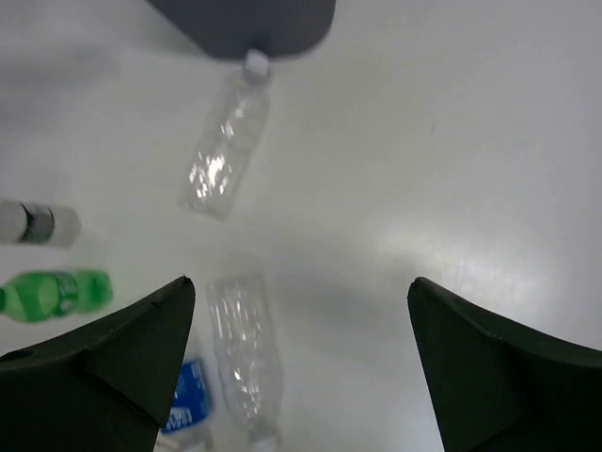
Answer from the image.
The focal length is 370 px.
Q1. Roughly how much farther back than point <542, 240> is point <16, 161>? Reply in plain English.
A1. Just about 19.7 centimetres.

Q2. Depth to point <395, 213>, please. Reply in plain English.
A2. Approximately 43.9 centimetres.

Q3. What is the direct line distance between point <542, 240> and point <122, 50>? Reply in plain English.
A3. Approximately 63.1 centimetres.

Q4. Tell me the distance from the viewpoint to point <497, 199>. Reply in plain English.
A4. About 41.2 centimetres from the camera.

